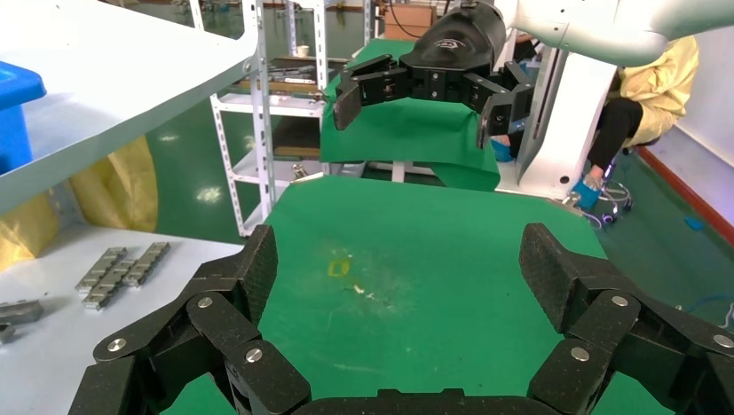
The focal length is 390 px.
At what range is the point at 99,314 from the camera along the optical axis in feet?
2.117

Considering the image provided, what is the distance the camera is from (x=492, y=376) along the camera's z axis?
478 mm

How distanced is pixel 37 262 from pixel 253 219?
1.215 meters

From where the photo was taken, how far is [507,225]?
2.434 feet

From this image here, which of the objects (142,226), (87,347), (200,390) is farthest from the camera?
(142,226)

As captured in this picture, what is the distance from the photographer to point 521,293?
0.602m

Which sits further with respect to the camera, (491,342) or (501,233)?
(501,233)

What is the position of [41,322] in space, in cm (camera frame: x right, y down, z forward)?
(-52.9, 18.7, 62.5)

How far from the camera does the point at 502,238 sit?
2.334 feet

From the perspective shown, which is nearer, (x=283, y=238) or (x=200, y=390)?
(x=200, y=390)

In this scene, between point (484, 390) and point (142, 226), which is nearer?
point (484, 390)

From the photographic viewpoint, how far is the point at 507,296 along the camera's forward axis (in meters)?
0.596

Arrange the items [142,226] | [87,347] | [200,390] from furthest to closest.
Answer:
[142,226] > [87,347] > [200,390]

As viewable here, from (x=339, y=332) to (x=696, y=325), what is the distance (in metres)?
0.461

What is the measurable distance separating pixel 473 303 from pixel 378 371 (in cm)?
19.0

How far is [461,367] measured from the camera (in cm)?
48.5

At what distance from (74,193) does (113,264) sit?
18.7cm

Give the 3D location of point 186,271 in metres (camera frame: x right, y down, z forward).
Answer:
(-0.348, 0.124, 0.745)

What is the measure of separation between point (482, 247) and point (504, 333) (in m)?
0.185

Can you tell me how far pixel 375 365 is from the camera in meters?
0.479

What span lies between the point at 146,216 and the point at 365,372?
66.2cm

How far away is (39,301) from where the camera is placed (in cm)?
66.3

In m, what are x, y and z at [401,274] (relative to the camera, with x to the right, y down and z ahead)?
(0.056, 0.108, 0.620)
